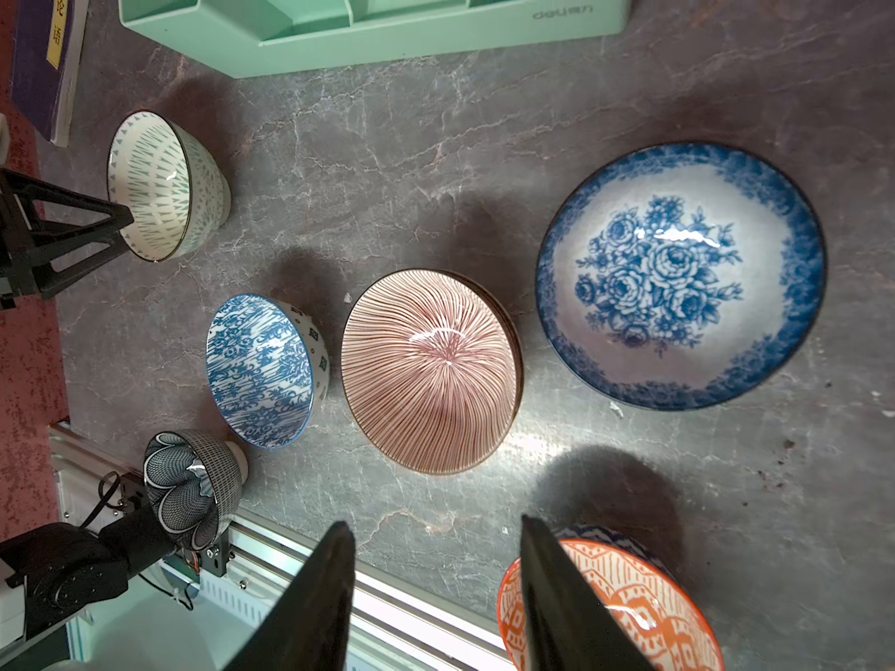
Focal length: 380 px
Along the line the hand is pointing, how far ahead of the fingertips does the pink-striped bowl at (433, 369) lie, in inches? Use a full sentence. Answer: Along where the gripper points, the separation between its tips and the pink-striped bowl at (433, 369) is 6.4 inches.
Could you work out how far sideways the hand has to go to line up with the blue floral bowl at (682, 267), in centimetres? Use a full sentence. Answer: The off-center distance of the blue floral bowl at (682, 267) from the gripper centerline is 14.2 centimetres to the right.
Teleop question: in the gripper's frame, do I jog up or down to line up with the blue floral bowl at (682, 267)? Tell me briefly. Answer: Move up.
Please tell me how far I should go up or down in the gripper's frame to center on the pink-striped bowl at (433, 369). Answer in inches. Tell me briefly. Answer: Move the gripper 2.2 inches down.
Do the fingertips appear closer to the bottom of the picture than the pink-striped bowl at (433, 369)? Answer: Yes.
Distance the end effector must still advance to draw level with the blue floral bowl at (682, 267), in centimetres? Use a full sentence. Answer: The blue floral bowl at (682, 267) lies ahead of the gripper tips, along the gripper axis, by 14.7 centimetres.
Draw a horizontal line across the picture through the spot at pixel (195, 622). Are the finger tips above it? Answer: Yes.
